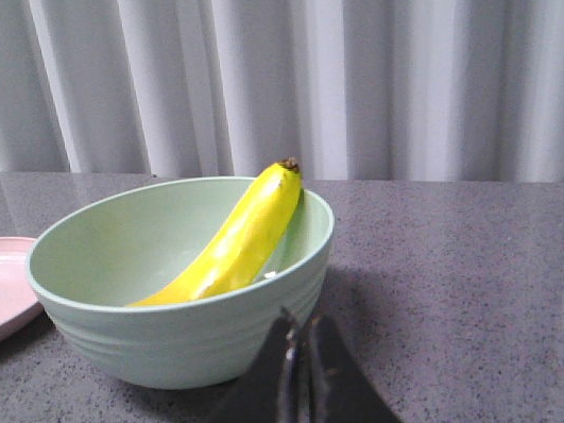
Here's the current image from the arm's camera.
> Check: point (178, 401) nearer than 20 centimeters to camera?
No.
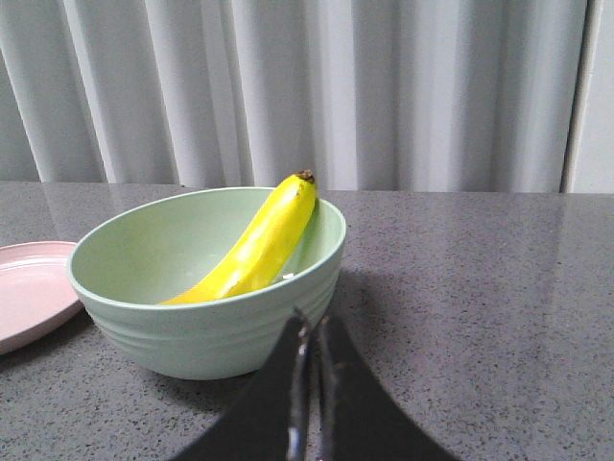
> Check: point (171, 170) nearer than 50 centimeters to camera?
No.
